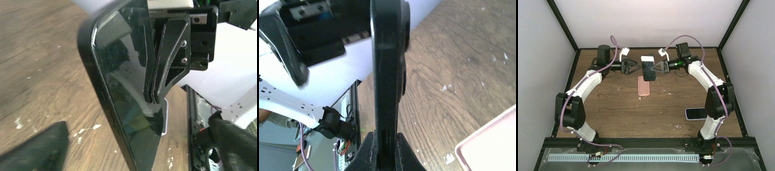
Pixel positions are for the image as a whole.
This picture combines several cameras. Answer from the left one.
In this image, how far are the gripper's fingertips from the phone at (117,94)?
2.6 centimetres
